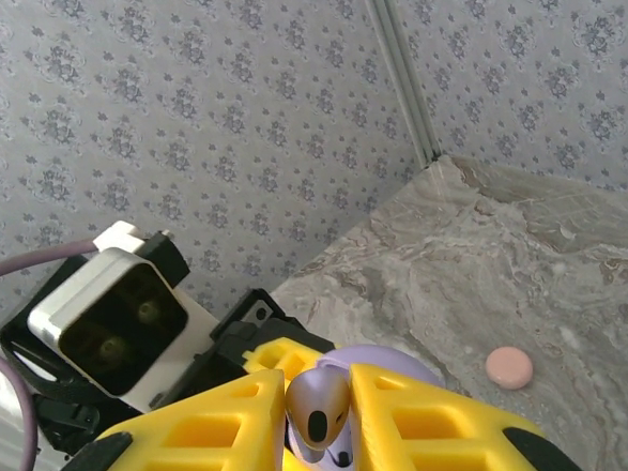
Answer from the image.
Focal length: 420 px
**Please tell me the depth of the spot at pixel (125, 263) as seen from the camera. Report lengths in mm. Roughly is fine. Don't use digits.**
one hundred forty-eight millimetres

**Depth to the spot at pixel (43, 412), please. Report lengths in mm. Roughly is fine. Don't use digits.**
two hundred seventy-two millimetres

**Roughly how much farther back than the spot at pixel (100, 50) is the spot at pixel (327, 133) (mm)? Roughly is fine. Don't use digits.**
two hundred thirty-two millimetres

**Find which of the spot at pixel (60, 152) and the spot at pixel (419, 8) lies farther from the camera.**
the spot at pixel (419, 8)

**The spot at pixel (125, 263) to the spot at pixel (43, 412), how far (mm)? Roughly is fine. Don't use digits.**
one hundred ninety-seven millimetres

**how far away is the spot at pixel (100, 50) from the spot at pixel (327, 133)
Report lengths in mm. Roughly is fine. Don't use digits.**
four hundred fourteen millimetres

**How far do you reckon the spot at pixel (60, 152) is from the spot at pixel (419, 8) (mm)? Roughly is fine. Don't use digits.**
six hundred forty-two millimetres

